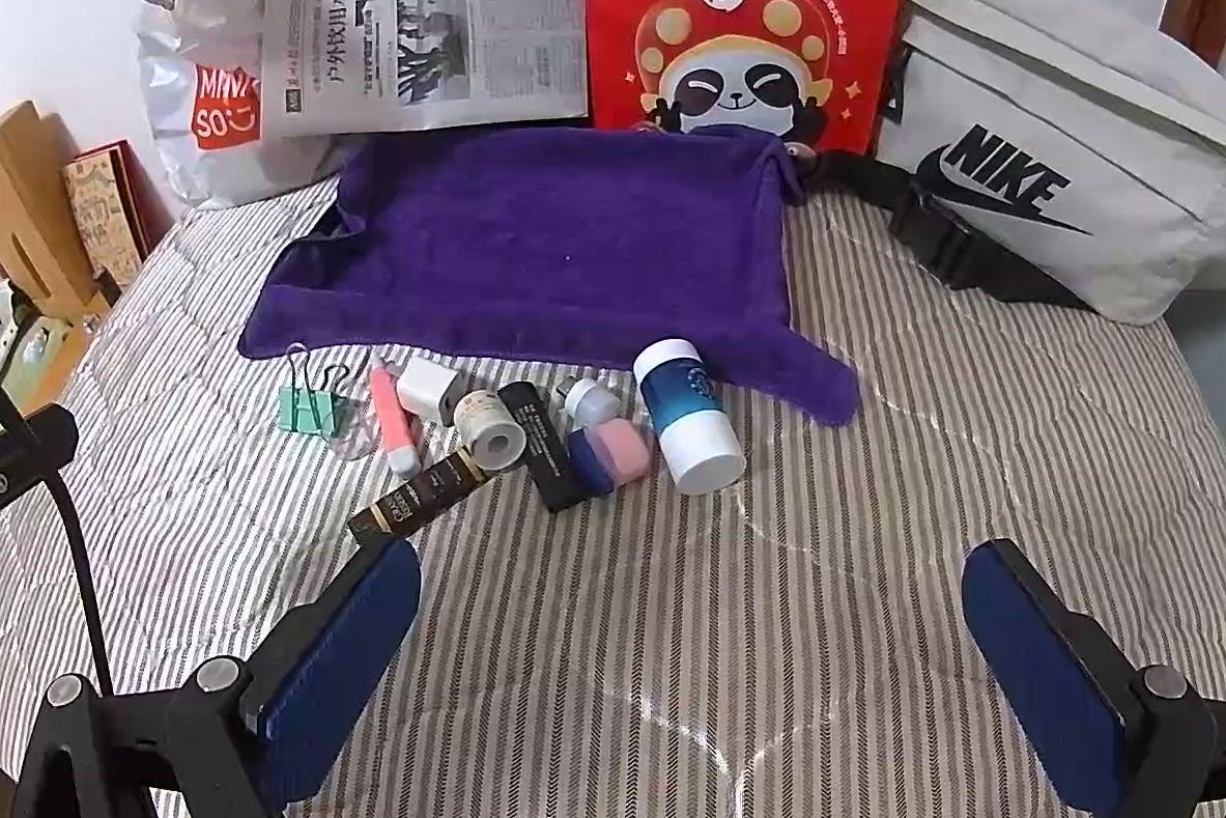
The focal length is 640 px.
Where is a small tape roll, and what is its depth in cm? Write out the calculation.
Position in the image: (493, 432)
Endpoints: (463, 402), (513, 465)
Apparent size = √((513 - 463)² + (465 - 402)²) = 80 px
Real size ≈ 4.1 cm
Depth = focal length × real size / apparent size = 640 × 4.1 / 80 = 32.8 cm
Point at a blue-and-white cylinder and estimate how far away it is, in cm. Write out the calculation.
Position in the image: (687, 415)
Endpoints: (657, 342), (717, 490)
Apparent size = √((717 - 657)² + (490 - 342)²) = 160 px
Real size ≈ 8.1 cm
Depth = focal length × real size / apparent size = 640 × 8.1 / 160 = 32.4 cm
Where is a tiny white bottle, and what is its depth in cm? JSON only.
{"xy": [587, 399], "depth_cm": 32.4}
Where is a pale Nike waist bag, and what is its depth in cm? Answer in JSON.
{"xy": [1084, 161], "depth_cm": 35.2}
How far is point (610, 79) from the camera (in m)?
0.460
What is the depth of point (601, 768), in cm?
21.9
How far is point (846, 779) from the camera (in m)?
0.216
